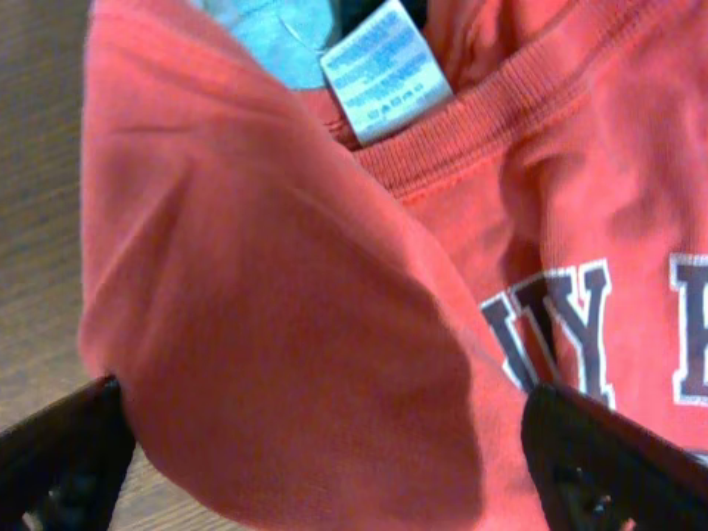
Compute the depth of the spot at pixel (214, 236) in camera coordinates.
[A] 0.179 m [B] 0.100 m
[B] 0.100 m

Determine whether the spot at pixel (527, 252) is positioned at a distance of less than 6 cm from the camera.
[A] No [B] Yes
[A] No

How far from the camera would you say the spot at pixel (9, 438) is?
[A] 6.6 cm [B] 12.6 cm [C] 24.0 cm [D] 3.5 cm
[A] 6.6 cm

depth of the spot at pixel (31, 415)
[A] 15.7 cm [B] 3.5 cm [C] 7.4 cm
[A] 15.7 cm

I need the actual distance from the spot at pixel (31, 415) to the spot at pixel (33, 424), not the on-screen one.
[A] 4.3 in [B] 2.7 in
[A] 4.3 in

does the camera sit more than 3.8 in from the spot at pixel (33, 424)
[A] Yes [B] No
[B] No

